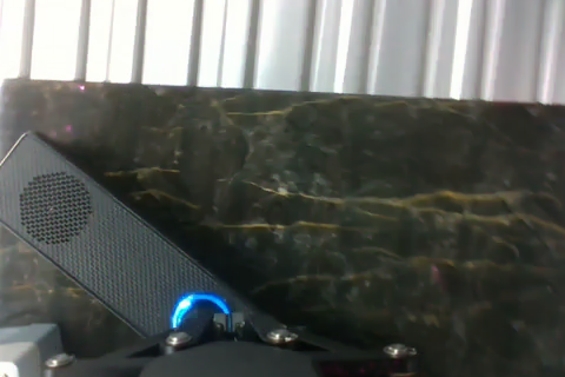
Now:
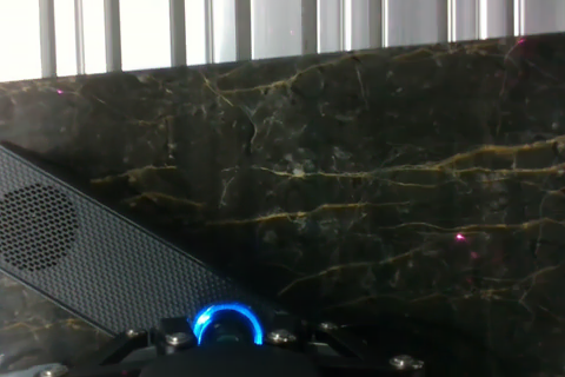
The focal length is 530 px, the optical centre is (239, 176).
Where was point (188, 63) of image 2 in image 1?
[200, 84]
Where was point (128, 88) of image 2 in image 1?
[146, 99]
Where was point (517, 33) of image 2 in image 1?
[485, 98]
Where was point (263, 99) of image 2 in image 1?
[260, 124]
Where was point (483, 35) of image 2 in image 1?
[454, 96]
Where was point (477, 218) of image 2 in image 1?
[429, 252]
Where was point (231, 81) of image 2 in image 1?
[234, 105]
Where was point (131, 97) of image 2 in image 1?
[148, 106]
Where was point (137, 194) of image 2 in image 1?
[142, 190]
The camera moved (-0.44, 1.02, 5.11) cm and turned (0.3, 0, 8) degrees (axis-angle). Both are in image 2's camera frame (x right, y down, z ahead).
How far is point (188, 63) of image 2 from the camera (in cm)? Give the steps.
Same point in image 1: (200, 84)
Lens distortion: small
Corrected for the turn = (200, 84) rotated by (-0.3, 0, -8) degrees = (188, 93)
Shift in y = 93 - 63 = 30 px
Pixels from centre = 93 - 176 = -83 px
Depth = (focal length * move down - pixels from centre * move ahead) / shift = (530 * 1.02 - (-83) * 5.11) / 30 = (540.6 - (-424.13)) / 30 = 964.73 / 30 = 32.2 cm
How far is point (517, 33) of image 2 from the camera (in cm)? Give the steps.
Same point in image 1: (485, 98)
Lens distortion: small
Corrected for the turn = (485, 98) rotated by (-0.3, 0, -8) degrees = (472, 67)
Shift in x = 472 - 517 = -45 px
Pixels from centre = 472 - 239 = 233 px
Depth = (focal length * move right - pixels from centre * move ahead) / shift = (530 * (-0.44) - 233 * 5.11) / (-45) = (-233.2 - 1190.63) / (-45) = -1423.83 / (-45) = 31.6 cm
